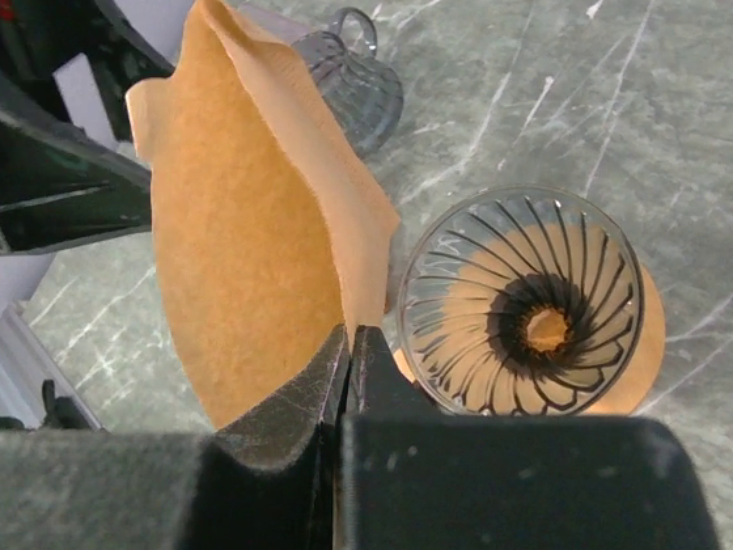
Input: Find the distance between the spot at (x=39, y=176) and the camera.
Options: 24 cm | 16 cm | 37 cm | 56 cm
Output: 24 cm
Input: Find the distance between the spot at (x=147, y=331) and the camera.
Options: 130 cm | 17 cm | 66 cm | 33 cm
Output: 66 cm
Input: Find the distance between the spot at (x=16, y=380) and the camera.
Options: 48 cm | 31 cm | 117 cm | 75 cm
Output: 75 cm
Input: Find the distance between the spot at (x=460, y=329) and the camera.
Options: 69 cm | 47 cm | 103 cm | 31 cm
Output: 31 cm
Input: Find the distance between the spot at (x=462, y=237) and the camera.
Options: 6 cm | 28 cm | 3 cm | 13 cm
Output: 28 cm
